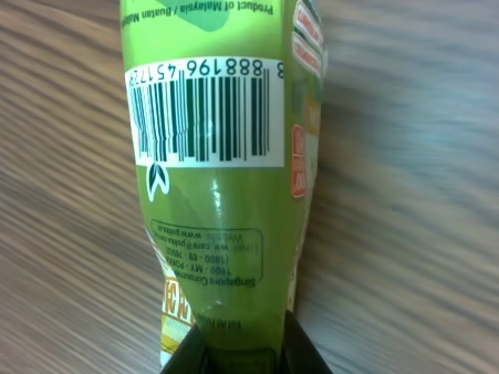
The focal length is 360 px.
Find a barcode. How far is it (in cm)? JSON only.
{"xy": [207, 101], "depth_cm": 7.3}
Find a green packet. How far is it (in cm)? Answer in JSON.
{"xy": [224, 56], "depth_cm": 7.2}
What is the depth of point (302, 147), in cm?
8.6
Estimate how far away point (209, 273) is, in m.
0.076
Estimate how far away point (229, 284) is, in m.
0.075
